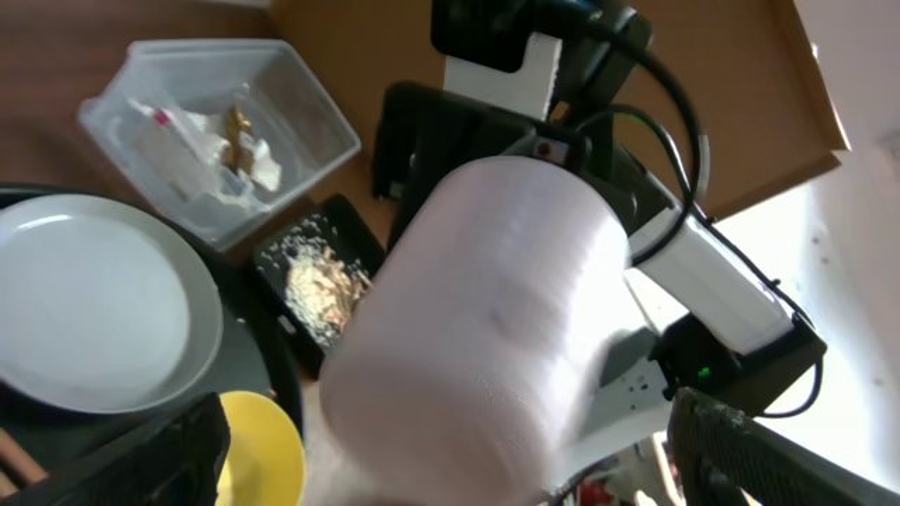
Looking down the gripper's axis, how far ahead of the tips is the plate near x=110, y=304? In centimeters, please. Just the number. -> 24.5
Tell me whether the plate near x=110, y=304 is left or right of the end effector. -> left
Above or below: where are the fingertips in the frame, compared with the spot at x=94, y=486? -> above
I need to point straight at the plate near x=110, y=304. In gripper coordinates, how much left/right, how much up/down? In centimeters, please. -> left 28.1, down 12.9
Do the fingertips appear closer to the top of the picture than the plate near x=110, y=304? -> no
